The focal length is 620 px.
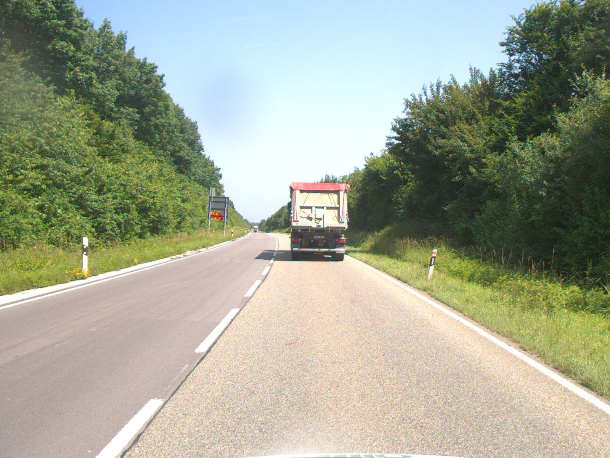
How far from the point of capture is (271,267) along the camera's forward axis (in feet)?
76.0

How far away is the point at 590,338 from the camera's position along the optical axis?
8444 millimetres

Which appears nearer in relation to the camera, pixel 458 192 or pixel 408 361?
pixel 408 361

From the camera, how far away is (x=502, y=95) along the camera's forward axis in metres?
33.9

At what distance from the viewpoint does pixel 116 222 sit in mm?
33954

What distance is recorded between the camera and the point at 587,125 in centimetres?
1636

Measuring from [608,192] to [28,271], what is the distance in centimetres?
1610

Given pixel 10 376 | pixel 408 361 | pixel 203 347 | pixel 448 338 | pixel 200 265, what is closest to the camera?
pixel 10 376

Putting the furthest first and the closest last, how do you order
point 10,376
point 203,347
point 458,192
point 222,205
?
point 222,205 > point 458,192 > point 203,347 > point 10,376

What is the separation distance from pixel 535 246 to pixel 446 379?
1631 centimetres

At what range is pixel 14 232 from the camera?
66.2 ft

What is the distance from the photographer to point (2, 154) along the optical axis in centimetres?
2206

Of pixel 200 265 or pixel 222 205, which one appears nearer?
pixel 200 265

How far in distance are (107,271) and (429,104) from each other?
2045 cm

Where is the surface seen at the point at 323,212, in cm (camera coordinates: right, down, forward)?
(81, -69, 2664)

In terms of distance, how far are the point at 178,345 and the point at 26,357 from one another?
5.65 ft

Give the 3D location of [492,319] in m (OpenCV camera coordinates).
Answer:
(3.04, 1.40, 9.87)

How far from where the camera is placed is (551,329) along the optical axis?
905 centimetres

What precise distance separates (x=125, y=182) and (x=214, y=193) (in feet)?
107

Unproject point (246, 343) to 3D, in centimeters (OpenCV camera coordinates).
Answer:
(-77, 143, 810)

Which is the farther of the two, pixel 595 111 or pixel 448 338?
pixel 595 111

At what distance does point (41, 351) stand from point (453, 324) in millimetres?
6035

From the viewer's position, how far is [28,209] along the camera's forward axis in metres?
22.2
